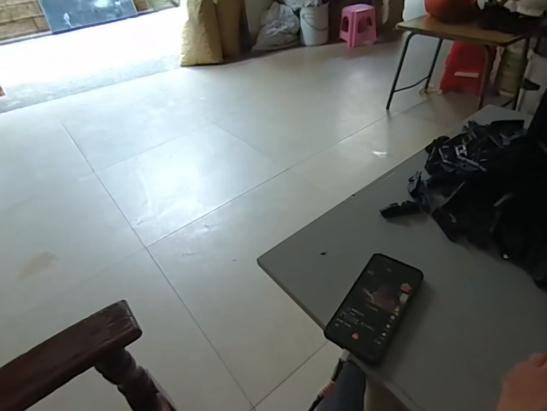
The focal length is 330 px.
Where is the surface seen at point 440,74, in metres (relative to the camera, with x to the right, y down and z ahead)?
(1.199, -0.940, 2.366)

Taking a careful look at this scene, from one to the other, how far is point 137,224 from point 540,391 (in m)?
1.543

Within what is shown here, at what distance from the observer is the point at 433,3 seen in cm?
184.6

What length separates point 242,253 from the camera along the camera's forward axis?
135.6 centimetres

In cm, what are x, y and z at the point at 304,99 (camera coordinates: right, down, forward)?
(23.5, -79.7, 249.3)

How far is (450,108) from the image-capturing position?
1.973m

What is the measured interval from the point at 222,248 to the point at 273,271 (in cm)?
86.0

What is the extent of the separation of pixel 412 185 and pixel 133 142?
205.8cm

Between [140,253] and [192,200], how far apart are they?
38.4cm

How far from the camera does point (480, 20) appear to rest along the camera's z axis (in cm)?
175.4

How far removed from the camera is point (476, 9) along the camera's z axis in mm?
1771

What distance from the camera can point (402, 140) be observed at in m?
1.918

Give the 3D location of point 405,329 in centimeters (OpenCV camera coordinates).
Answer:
(17.7, 16.7, 44.4)

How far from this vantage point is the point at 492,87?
2286 millimetres

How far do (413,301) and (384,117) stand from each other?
1890 mm

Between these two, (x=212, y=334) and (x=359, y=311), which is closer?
(x=359, y=311)

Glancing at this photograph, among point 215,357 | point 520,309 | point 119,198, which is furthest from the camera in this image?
point 119,198

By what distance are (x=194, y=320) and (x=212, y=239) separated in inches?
15.87

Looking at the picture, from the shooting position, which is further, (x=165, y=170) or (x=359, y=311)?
(x=165, y=170)

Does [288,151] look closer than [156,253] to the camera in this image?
No

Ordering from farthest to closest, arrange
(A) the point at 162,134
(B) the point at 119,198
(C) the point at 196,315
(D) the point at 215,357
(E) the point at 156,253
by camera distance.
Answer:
1. (A) the point at 162,134
2. (B) the point at 119,198
3. (E) the point at 156,253
4. (C) the point at 196,315
5. (D) the point at 215,357

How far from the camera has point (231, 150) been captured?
6.494 ft

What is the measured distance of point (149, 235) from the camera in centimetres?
150.1
